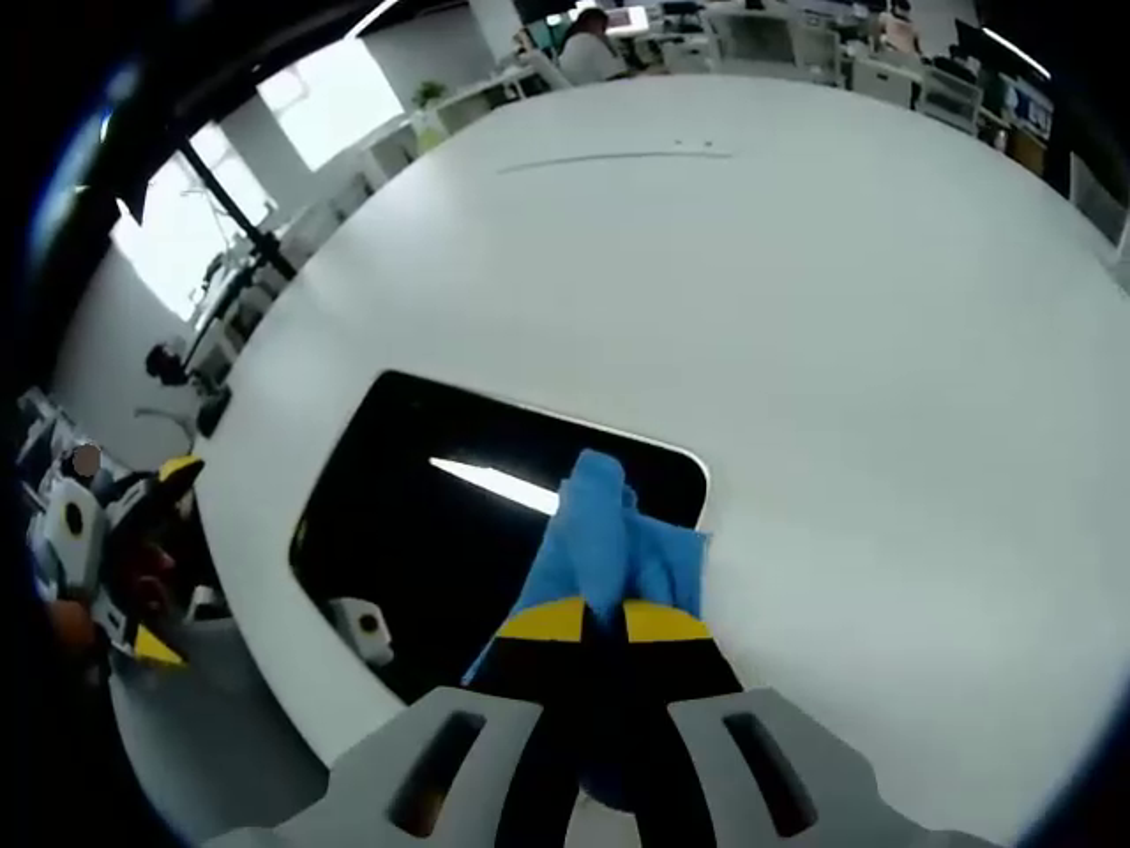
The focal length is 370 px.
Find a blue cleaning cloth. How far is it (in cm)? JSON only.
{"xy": [606, 555], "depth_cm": 10.8}
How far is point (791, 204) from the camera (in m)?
0.217
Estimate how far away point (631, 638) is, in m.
0.082
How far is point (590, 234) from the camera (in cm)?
25.2
